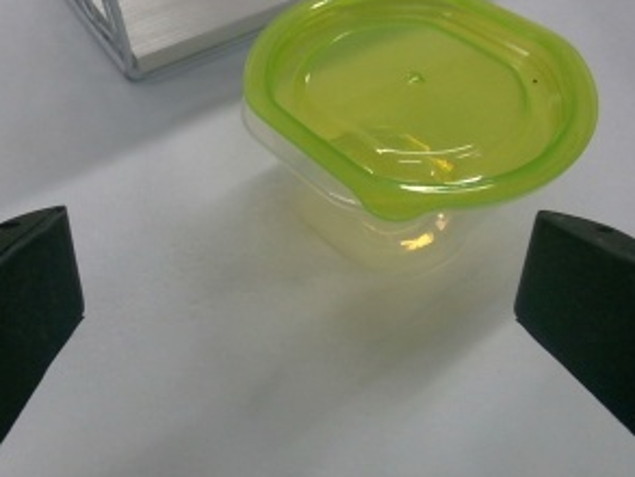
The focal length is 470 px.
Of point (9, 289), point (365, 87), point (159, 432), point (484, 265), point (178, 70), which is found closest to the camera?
point (9, 289)

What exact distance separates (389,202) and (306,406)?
0.069 metres

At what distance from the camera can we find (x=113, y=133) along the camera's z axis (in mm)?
212

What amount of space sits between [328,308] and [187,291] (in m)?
0.052

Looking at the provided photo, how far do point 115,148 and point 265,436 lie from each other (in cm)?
14.2

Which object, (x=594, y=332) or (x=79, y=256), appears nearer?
(x=594, y=332)

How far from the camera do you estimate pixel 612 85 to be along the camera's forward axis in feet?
0.834

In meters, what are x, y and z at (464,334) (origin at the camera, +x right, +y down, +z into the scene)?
(0.050, 0.033, 0.169)

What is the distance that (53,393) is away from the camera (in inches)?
5.66

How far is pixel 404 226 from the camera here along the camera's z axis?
0.194 metres

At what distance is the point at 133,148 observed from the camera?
0.678 feet

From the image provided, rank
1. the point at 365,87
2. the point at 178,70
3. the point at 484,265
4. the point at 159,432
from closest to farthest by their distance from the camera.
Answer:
1. the point at 159,432
2. the point at 365,87
3. the point at 484,265
4. the point at 178,70

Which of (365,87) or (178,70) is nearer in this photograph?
(365,87)

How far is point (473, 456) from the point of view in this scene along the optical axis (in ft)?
0.480

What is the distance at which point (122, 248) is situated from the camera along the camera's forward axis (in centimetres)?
17.7

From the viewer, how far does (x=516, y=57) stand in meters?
0.170

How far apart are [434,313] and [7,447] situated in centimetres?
14.7

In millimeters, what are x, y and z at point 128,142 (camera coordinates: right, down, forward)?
(-87, -44, 209)

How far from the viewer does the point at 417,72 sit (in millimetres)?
166

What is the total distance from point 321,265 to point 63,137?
0.445 ft

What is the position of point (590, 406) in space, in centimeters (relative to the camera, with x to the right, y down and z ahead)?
(8.6, 5.4, 15.9)

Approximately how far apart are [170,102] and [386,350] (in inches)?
6.10

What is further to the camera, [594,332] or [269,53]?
[269,53]
